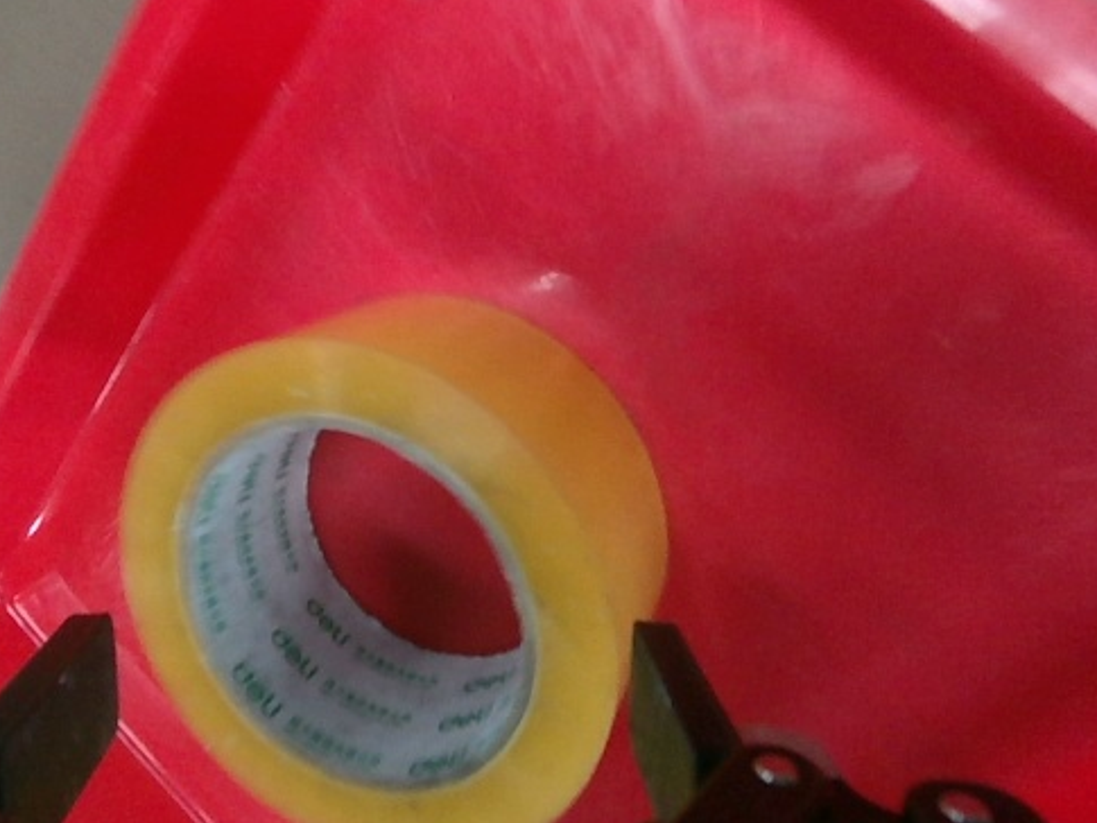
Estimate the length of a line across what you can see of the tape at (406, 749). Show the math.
True span ≈ 12.0 cm
Opposite edges: (291, 819), (474, 303)
Span in pixels = √((474 - 291)² + (819 - 303)²) = 547 px
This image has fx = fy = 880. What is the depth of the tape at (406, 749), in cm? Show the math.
Depth = focal length × true span / span in pixels = 880 × 12.0 / 547 = 19.3 cm
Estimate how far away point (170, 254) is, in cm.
23.1
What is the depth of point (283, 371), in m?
0.164
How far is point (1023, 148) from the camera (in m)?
0.145
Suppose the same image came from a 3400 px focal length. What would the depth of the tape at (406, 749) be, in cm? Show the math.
Depth = focal length × true span / span in pixels = 3400 × 12.0 / 547 = 74.6 cm
